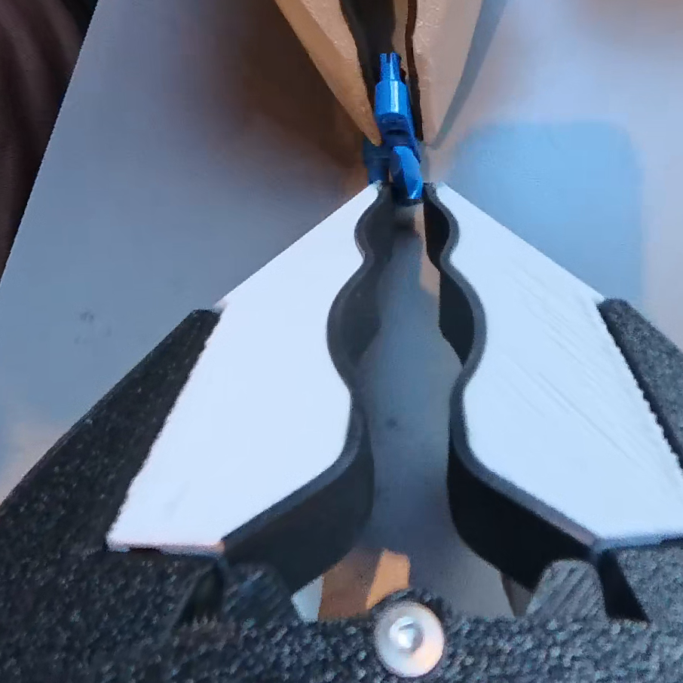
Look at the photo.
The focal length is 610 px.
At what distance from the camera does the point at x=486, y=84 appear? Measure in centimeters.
Around 15.2 centimeters.
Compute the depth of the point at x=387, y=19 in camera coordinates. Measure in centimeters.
Approximately 16.2 centimeters.
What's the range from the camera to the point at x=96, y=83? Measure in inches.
7.2 inches from the camera.
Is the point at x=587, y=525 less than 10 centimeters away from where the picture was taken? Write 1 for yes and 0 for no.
1
